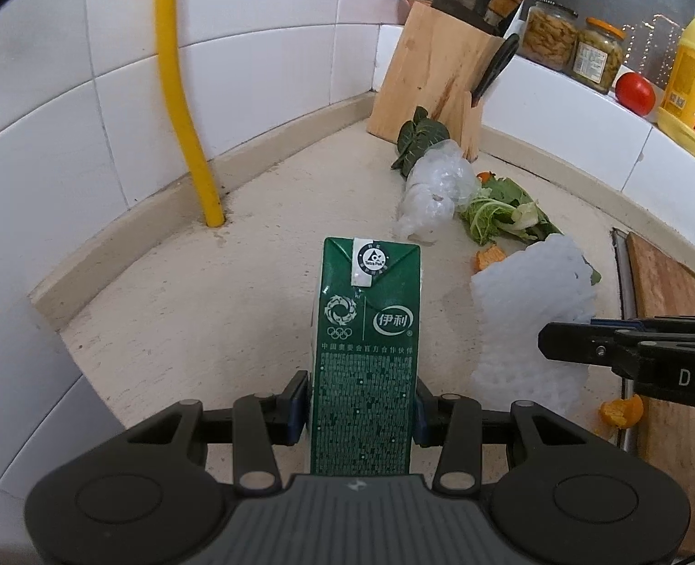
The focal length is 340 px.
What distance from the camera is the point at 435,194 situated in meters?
0.279

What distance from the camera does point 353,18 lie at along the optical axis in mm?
383

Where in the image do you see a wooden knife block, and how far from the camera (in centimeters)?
(441, 84), 36.3 centimeters

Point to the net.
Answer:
(532,312)

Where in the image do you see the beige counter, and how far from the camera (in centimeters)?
(194, 303), 24.8 centimeters

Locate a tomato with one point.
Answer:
(635, 93)

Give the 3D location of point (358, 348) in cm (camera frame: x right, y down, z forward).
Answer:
(0.4, 2.3, 12.0)

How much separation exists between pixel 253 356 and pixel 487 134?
466 millimetres

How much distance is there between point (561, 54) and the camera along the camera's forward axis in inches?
13.72

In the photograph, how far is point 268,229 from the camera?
1.024ft

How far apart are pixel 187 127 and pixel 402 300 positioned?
24.8 cm

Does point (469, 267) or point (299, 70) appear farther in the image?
point (299, 70)

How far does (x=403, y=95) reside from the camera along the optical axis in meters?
0.406

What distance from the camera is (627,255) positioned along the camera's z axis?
33.5 centimetres

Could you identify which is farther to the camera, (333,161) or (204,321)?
(333,161)

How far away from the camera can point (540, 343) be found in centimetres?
15.2

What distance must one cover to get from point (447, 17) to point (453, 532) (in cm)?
45.0

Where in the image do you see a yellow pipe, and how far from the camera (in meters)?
(185, 120), 0.246 meters

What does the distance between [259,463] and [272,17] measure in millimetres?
395

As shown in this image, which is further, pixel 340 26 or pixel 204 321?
pixel 340 26

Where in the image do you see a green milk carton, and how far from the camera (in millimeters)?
[368,331], 121 millimeters

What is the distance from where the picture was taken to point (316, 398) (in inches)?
4.59

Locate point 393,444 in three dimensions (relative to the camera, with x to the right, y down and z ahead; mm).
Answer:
(17, 59, 114)
